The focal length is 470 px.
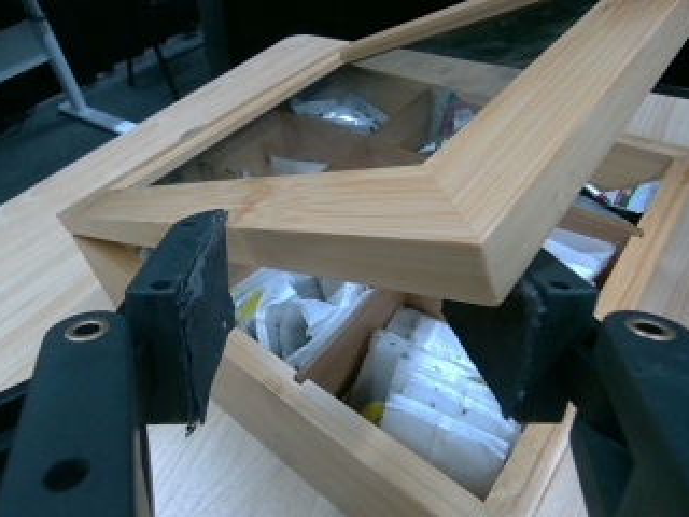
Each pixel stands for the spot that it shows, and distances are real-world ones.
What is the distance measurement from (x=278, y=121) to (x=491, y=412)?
0.220 meters

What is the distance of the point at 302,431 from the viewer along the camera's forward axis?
0.548ft

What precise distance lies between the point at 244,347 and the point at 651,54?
0.505ft

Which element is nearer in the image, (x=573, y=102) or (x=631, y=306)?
(x=573, y=102)

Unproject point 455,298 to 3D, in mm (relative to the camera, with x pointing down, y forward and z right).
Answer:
(7, 85, 19)

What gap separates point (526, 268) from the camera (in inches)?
3.36

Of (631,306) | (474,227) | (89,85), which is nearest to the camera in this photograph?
(474,227)

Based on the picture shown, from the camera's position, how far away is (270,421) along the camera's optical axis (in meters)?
0.187

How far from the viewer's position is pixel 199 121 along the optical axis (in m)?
0.455

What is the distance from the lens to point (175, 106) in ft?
1.587

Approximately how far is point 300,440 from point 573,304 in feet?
0.419

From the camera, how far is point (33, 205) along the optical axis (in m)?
0.370

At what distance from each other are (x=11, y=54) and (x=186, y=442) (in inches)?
76.22

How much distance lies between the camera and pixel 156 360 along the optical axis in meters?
0.076

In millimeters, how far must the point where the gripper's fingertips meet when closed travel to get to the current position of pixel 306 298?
99

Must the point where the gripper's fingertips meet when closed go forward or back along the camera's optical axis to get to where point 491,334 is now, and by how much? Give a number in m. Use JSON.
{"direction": "back", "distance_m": 0.020}

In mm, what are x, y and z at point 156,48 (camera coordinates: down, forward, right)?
(-816, 1752, -733)

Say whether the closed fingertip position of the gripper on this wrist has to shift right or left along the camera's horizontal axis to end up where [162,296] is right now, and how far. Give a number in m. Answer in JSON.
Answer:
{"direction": "left", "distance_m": 0.030}

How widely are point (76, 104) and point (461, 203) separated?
2119mm

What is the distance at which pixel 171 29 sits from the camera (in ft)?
7.306

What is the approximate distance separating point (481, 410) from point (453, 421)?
0.012m

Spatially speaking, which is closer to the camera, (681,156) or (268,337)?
(268,337)

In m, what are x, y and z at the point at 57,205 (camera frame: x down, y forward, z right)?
(-0.044, 0.369, -0.239)

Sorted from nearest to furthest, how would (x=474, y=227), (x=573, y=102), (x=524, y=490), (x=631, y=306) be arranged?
(x=474, y=227) → (x=573, y=102) → (x=524, y=490) → (x=631, y=306)

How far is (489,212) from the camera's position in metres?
0.081

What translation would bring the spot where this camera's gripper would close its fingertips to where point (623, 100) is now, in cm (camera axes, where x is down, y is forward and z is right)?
(-3.9, 0.1, 6.4)

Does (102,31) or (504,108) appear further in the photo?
(102,31)
